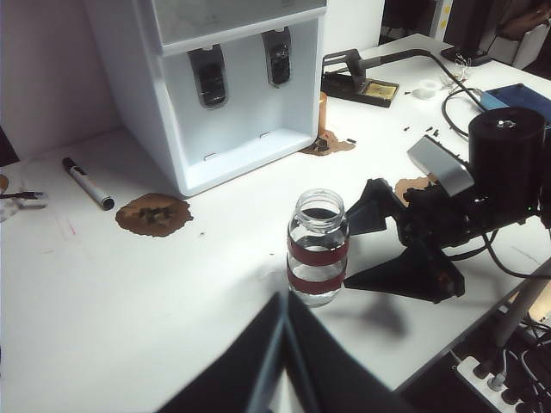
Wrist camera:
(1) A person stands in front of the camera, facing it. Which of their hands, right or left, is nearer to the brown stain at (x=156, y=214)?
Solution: Right.
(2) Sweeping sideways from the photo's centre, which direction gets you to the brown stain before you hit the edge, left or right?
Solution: Left.
